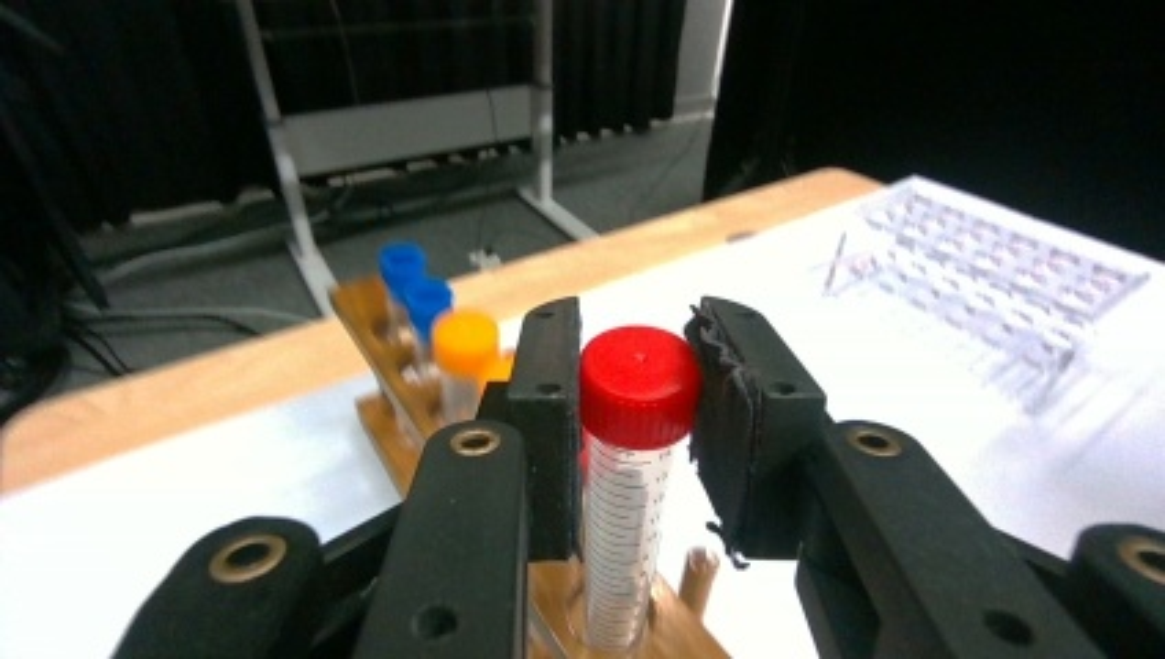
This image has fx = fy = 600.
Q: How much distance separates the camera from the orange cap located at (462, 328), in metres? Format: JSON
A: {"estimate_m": 0.184}
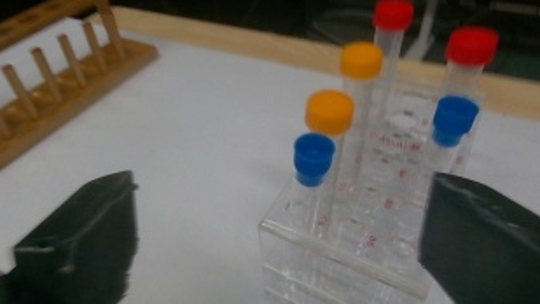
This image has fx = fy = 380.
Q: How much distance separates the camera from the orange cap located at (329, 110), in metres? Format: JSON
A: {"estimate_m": 0.164}
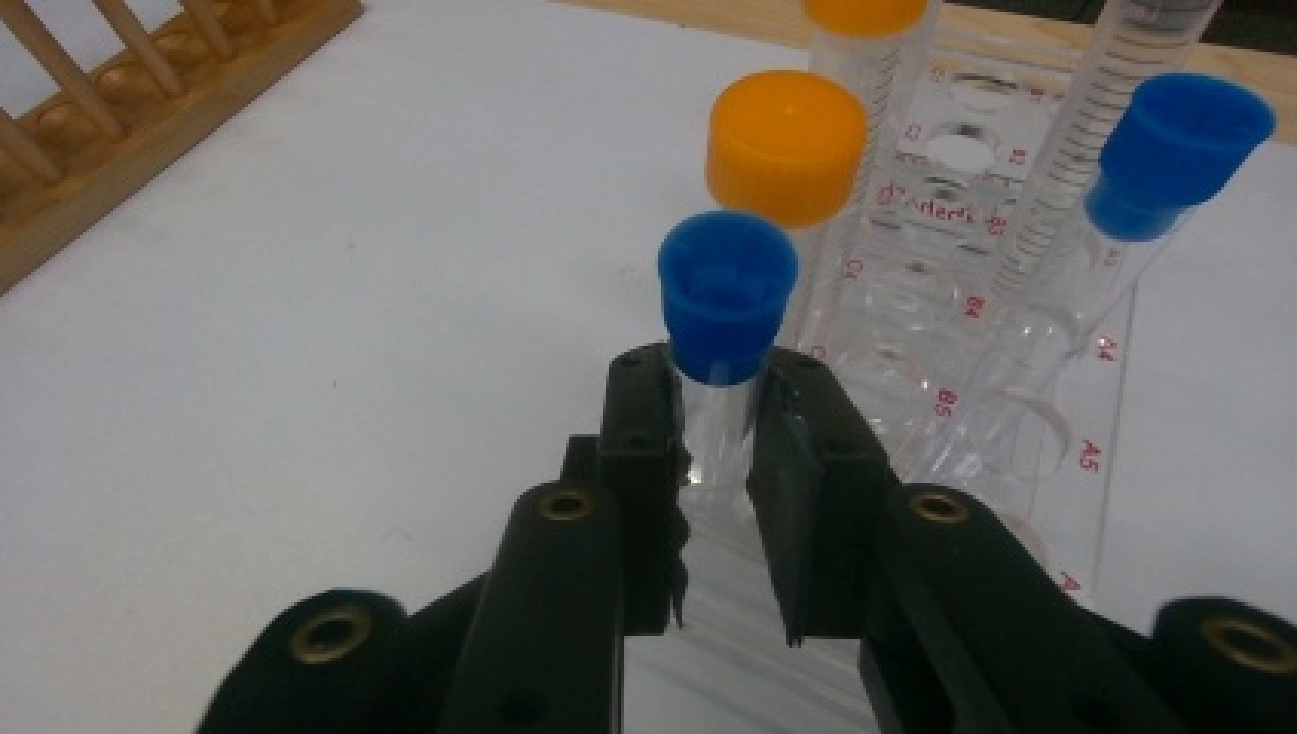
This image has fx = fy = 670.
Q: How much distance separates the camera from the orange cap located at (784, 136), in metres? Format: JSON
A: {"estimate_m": 0.085}
